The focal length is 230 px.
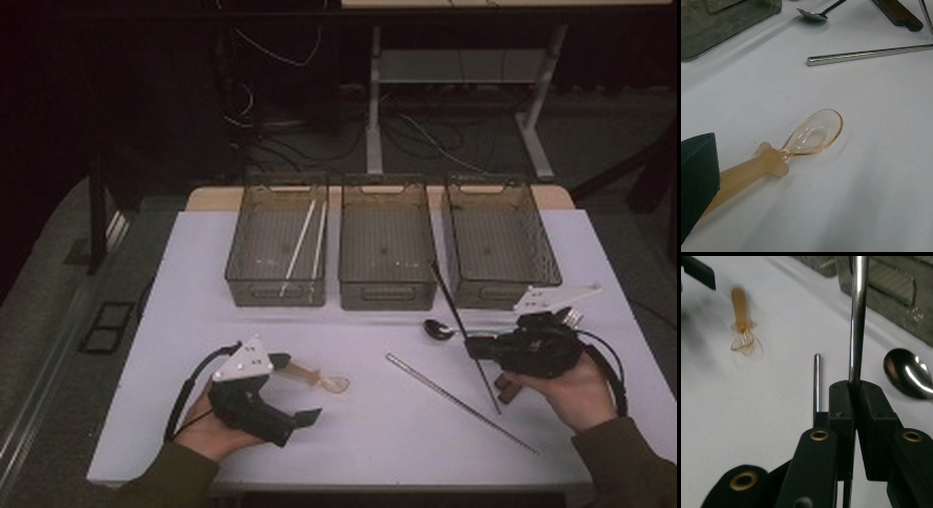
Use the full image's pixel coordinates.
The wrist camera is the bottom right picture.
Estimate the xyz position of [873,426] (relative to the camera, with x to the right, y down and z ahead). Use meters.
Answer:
(0.021, 0.014, 0.071)

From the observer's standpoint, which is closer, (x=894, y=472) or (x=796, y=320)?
(x=894, y=472)

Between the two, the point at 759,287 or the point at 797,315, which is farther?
the point at 759,287

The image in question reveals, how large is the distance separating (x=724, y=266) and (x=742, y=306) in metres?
0.148

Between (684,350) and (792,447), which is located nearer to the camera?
(792,447)

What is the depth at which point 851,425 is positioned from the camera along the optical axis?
0.238ft

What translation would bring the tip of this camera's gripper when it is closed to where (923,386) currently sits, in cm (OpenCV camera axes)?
(7.5, -0.3, 6.8)

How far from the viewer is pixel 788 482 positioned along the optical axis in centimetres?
5.1

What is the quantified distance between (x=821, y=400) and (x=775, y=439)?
0.052 metres

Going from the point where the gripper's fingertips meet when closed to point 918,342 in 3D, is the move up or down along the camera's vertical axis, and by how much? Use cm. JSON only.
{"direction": "up", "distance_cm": 4.4}

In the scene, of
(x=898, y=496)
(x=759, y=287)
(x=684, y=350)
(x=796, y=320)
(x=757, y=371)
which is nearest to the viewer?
(x=898, y=496)

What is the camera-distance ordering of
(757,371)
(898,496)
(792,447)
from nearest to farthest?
(898,496) < (792,447) < (757,371)

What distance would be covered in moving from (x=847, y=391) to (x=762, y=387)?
0.156 metres

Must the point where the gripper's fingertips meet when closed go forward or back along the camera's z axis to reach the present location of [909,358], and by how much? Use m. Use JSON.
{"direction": "forward", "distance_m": 0.076}

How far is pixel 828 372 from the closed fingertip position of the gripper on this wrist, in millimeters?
112

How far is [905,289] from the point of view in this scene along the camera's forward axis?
0.610 ft

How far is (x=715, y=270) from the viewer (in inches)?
16.01

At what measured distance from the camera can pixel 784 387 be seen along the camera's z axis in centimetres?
22.6

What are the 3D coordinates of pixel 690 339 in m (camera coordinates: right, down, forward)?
(-0.151, -0.056, 0.314)

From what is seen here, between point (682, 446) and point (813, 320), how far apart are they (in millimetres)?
186

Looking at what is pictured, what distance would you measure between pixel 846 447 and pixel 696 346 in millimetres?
282

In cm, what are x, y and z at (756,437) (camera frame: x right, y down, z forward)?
(-4.4, 4.9, 20.6)

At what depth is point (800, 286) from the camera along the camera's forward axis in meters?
0.313

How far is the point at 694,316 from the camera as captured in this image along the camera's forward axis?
1.124ft

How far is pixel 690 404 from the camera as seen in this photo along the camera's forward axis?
0.251 meters

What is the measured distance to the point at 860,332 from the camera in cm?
8.5

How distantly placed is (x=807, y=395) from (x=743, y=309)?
0.533ft
